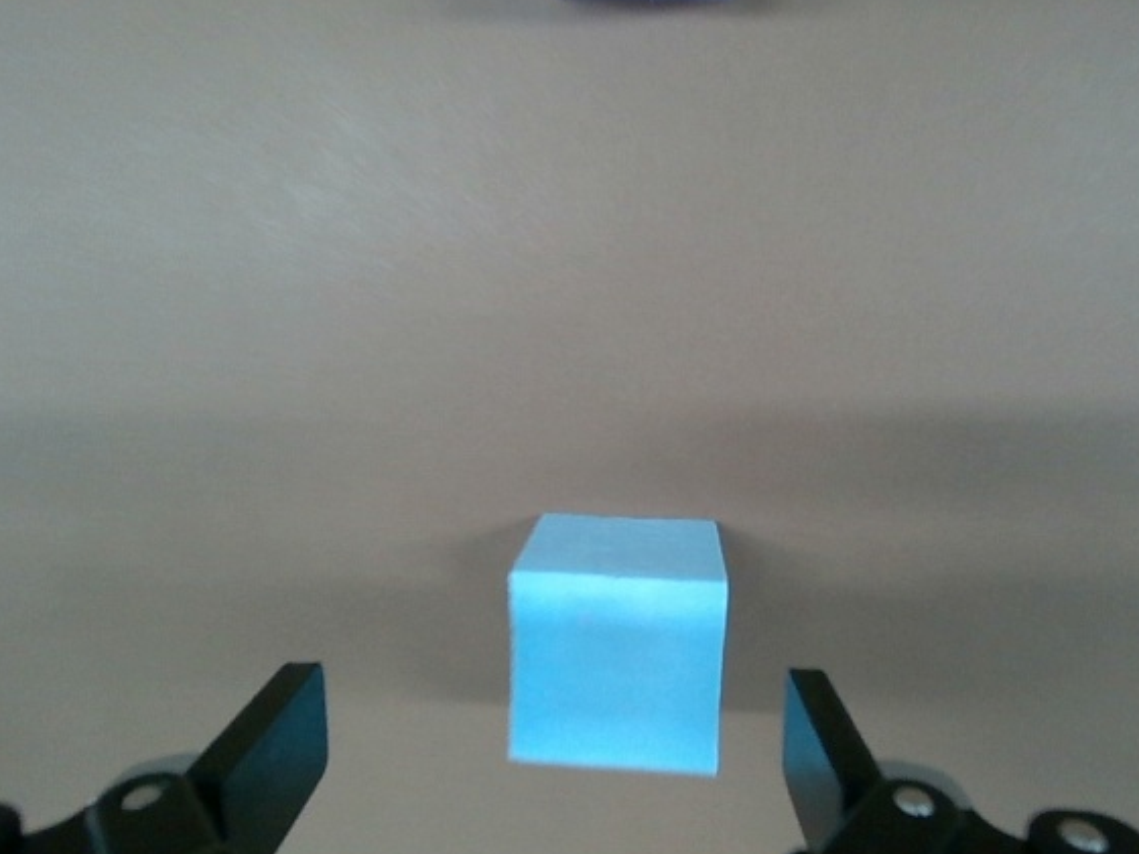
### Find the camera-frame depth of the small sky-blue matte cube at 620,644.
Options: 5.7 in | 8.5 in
8.5 in

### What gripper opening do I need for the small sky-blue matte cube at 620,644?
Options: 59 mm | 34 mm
59 mm

